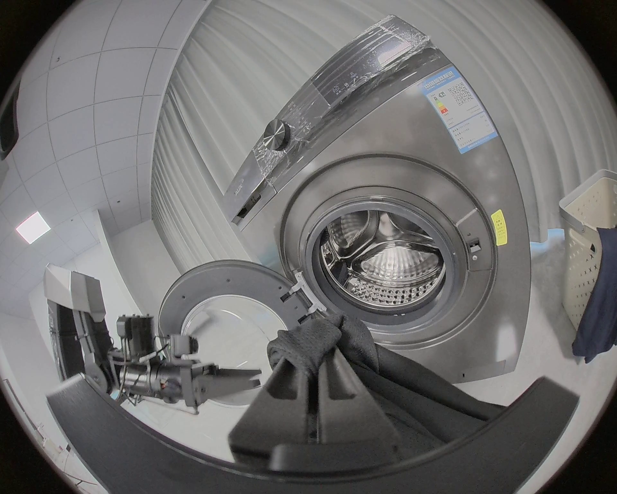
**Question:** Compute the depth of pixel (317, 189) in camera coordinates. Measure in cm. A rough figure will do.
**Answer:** 31

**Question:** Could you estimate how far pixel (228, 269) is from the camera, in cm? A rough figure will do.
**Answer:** 38

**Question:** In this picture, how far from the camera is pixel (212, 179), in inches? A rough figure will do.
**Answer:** 49

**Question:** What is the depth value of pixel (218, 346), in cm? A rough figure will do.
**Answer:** 35

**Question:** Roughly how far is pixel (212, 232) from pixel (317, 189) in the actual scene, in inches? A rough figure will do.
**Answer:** 64

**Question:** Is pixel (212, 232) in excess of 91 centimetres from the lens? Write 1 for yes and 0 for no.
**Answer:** 1

